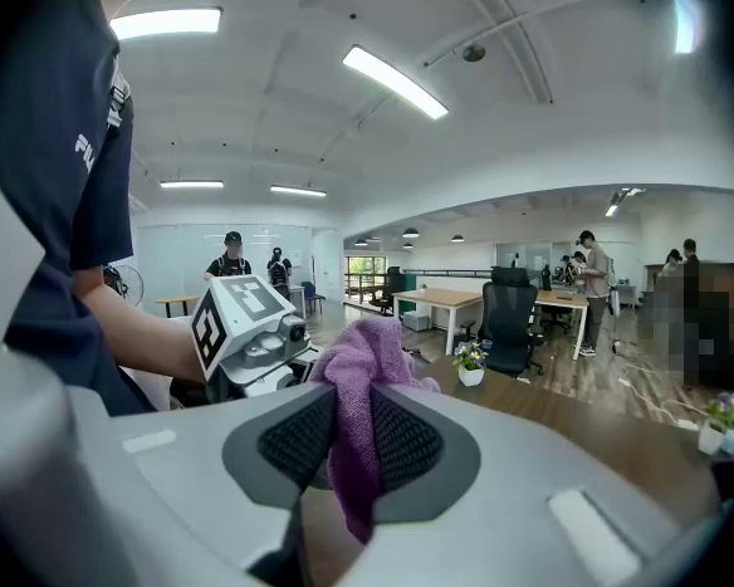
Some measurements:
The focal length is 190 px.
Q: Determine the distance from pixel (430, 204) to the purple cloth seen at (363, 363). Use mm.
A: Around 3644mm.
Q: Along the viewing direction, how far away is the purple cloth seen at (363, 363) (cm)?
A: I'd say 10.2cm.
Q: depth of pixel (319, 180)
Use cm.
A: Maybe 453.2cm.
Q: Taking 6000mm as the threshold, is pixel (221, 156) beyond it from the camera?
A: No
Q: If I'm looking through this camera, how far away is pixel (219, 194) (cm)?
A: About 363.8cm from the camera.
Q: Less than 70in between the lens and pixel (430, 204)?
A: No
